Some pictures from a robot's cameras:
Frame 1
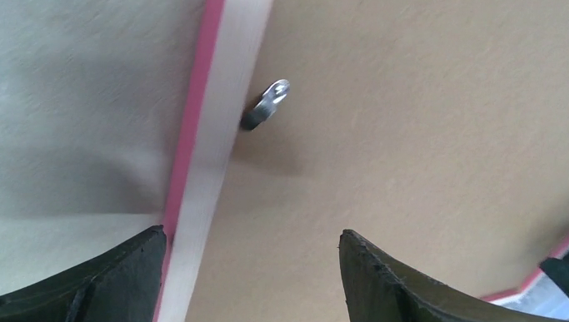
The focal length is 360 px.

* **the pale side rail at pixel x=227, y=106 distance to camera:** 5.3 in
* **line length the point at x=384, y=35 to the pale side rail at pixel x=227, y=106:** 2.9 in
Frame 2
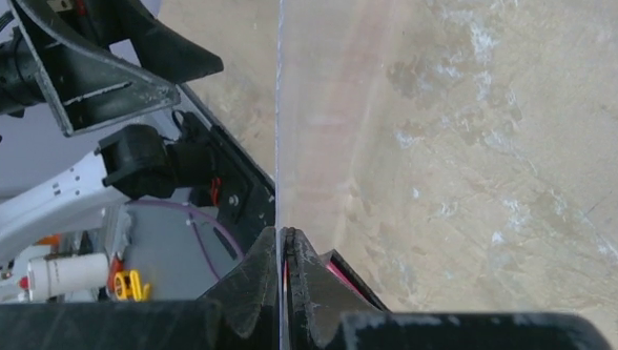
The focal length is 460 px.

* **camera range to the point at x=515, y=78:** 12.6 in
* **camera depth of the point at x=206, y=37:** 25.2 in
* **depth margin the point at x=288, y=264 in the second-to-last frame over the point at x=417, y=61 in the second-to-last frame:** 1.8 in
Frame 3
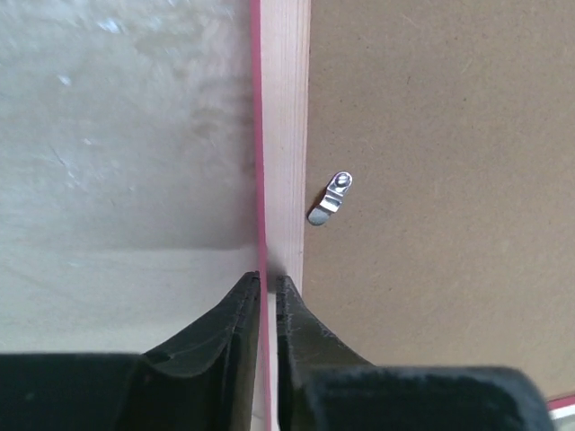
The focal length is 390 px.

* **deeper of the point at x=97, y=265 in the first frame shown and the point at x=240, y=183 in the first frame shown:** the point at x=240, y=183 in the first frame shown
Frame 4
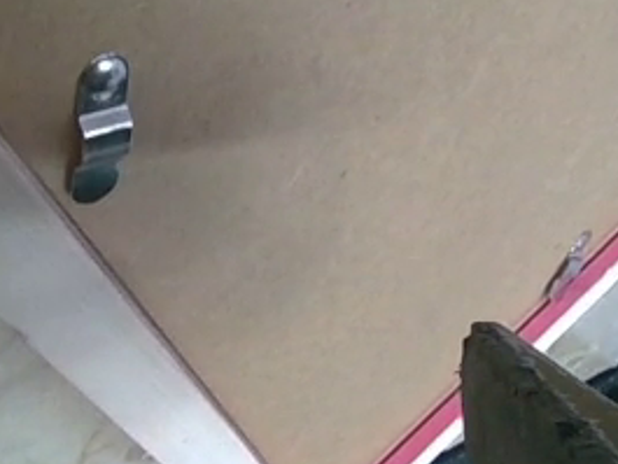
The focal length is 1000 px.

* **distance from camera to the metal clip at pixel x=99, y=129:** 5.6 in
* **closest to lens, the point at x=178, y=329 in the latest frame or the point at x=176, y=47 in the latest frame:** the point at x=176, y=47 in the latest frame
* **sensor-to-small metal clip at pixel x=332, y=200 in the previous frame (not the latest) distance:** 6.2 in
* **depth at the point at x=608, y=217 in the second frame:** 11.2 in
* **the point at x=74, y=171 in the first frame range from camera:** 5.0 in
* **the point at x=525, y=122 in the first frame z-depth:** 9.3 in
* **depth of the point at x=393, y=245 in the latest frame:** 9.2 in
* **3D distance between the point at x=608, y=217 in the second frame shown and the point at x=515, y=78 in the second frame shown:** 4.2 in
